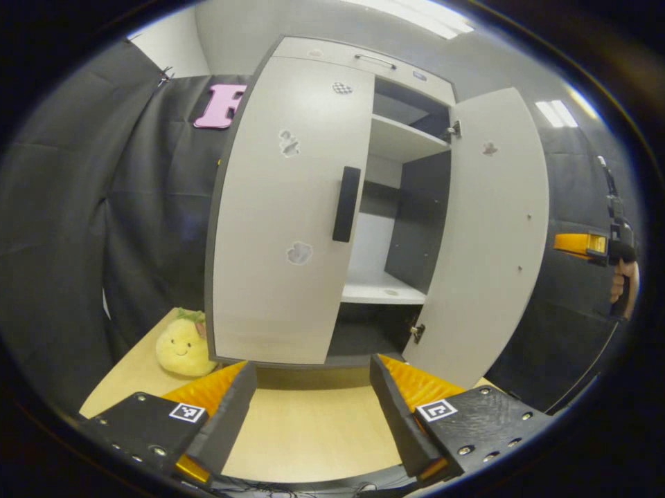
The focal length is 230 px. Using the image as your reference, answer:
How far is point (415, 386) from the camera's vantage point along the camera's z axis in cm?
8.8

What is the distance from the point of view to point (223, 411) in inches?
2.47

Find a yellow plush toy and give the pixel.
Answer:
(183, 344)

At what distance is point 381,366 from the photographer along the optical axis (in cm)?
11.5

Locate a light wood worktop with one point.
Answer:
(312, 429)

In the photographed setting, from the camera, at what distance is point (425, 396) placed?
0.077 meters

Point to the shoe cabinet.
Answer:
(285, 207)
